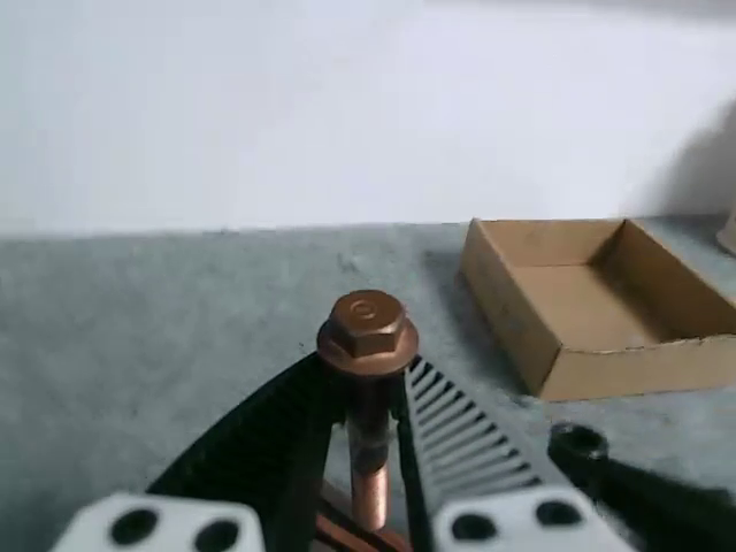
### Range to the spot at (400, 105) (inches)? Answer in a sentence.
Measured from the camera, the spot at (400, 105) is 18.7 in away.

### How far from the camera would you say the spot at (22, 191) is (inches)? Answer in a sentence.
From the viewpoint of this photo, the spot at (22, 191) is 17.0 in away.

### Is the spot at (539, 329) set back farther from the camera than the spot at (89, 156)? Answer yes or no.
no

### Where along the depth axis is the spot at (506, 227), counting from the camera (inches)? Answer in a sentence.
Measured from the camera, the spot at (506, 227) is 18.8 in away.

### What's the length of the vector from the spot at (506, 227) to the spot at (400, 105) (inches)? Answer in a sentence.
Measured point to point, the spot at (506, 227) and the spot at (400, 105) are 5.8 in apart.

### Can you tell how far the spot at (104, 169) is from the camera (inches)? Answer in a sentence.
From where the picture was taken, the spot at (104, 169) is about 17.3 in away.

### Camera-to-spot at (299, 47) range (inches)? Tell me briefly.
The spot at (299, 47) sits 16.8 in from the camera.

